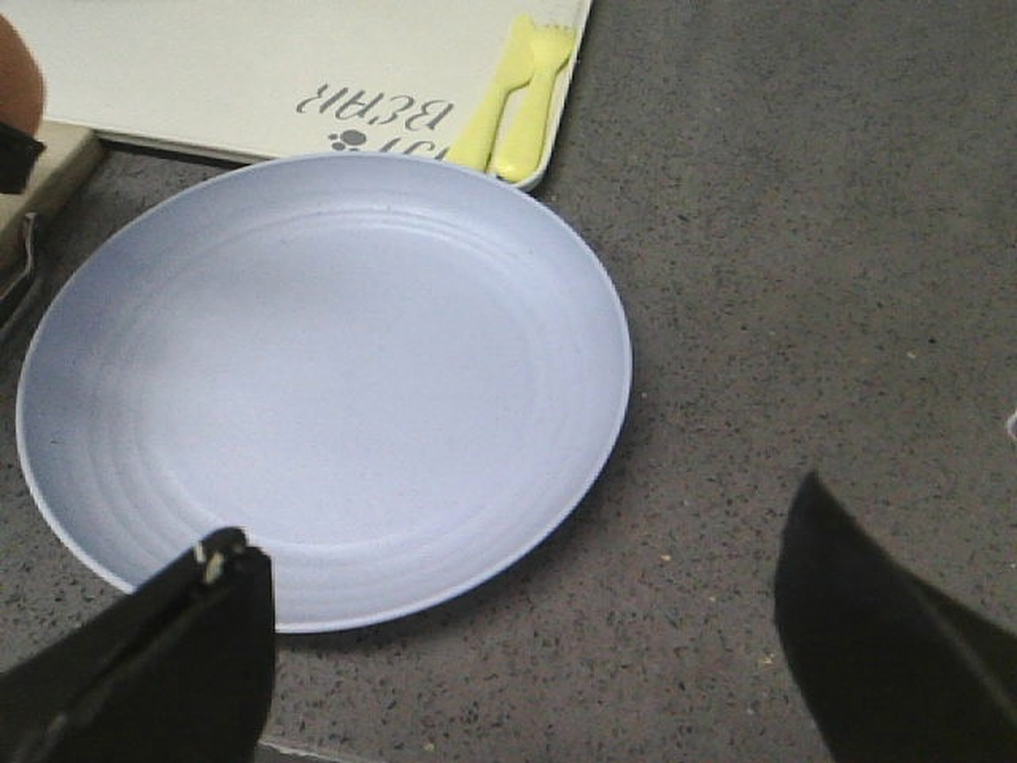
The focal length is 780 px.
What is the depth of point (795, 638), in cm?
10.9
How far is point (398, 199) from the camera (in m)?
0.368
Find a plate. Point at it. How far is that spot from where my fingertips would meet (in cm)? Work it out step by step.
Where the fingertips would meet: at (523, 577), depth ≈ 11.7 cm
Plate: at (358, 358), depth ≈ 33.2 cm
Forward = object depth - fingertip depth = 33.2 - 11.7 = 21.5 cm
Right of the fingertips ≈ -6.5 cm
Down from the fingertips ≈ -3.4 cm
Total distance = √(forward² + right² + down²) = √(21.5² + (-6.5)² + (-3.4)²) = 22.7 cm
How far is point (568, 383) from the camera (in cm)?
31.5
